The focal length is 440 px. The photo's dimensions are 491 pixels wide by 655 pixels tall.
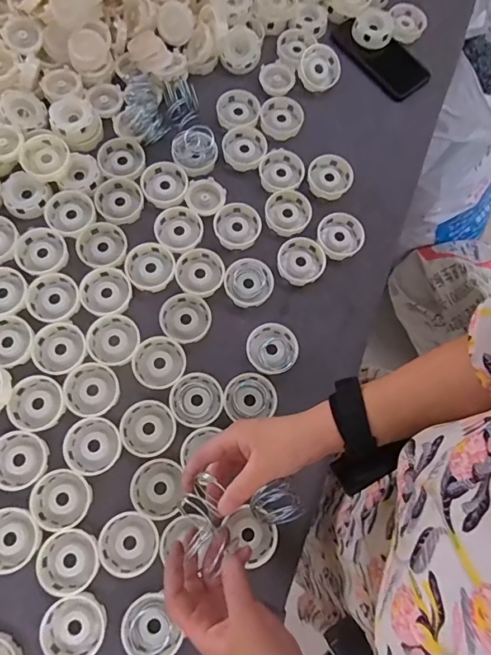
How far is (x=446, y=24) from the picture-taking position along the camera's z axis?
24.74 inches

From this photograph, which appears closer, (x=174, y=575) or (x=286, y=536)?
(x=174, y=575)

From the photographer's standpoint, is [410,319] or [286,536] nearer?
[286,536]

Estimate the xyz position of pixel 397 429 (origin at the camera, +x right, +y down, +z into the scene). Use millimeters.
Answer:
(121, 81, 353)

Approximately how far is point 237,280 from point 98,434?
0.803ft

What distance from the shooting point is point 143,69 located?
0.609m

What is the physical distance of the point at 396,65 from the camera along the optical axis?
618 mm

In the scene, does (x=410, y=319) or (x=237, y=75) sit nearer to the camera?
(x=237, y=75)

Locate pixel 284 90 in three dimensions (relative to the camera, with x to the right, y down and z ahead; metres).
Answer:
(0.055, -0.329, 0.616)

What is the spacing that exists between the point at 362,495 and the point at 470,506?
0.810ft

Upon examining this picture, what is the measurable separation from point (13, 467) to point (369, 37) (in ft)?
2.335

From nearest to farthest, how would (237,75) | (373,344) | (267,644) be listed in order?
(267,644) < (237,75) < (373,344)

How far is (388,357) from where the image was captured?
3.709 feet

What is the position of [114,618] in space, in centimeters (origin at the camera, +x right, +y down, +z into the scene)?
(-13.4, 29.8, 45.5)

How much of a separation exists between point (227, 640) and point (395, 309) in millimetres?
860

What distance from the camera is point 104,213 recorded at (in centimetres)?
57.3

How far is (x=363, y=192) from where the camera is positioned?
584 mm

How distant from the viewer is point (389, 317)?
1092 millimetres

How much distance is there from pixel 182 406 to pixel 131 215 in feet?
0.833

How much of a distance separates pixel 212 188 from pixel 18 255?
257mm

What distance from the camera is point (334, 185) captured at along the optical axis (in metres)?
0.594

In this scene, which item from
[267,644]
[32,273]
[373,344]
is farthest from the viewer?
[373,344]

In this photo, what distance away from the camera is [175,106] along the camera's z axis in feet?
1.962
